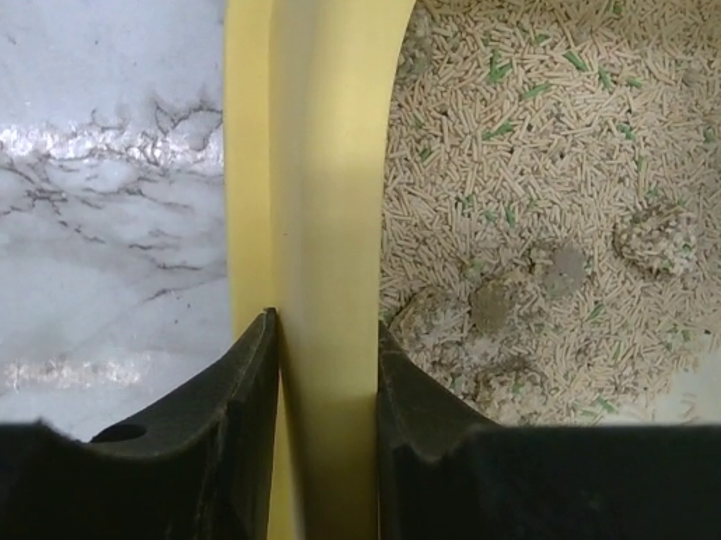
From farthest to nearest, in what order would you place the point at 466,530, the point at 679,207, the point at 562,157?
1. the point at 679,207
2. the point at 562,157
3. the point at 466,530

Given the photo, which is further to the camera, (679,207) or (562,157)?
(679,207)

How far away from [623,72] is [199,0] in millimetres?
179

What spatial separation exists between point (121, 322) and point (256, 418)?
145mm

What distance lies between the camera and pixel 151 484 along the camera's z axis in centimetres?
5.0

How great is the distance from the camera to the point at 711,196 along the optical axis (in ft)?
0.857

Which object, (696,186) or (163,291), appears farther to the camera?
(696,186)

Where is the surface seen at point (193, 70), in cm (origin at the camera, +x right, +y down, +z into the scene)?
(-6.8, -8.1, 21.9)

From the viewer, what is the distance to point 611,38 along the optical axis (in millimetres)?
227

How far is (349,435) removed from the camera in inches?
4.16

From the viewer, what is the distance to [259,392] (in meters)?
0.105

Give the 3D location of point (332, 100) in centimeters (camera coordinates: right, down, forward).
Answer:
(-0.5, -3.0, 9.5)

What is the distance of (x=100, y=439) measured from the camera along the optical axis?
0.237 feet

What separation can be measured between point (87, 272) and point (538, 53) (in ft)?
0.663

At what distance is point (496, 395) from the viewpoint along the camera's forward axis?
253 millimetres

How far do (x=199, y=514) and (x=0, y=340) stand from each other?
0.193m

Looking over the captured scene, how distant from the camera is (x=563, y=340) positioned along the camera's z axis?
25.7cm

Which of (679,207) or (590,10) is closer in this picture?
(590,10)

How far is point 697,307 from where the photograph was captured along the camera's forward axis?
275 millimetres

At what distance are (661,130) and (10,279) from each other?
0.282 m

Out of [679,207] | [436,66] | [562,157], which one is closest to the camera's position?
[436,66]

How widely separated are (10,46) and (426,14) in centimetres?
16.0

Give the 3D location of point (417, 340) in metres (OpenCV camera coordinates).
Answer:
(0.024, 0.030, 0.232)
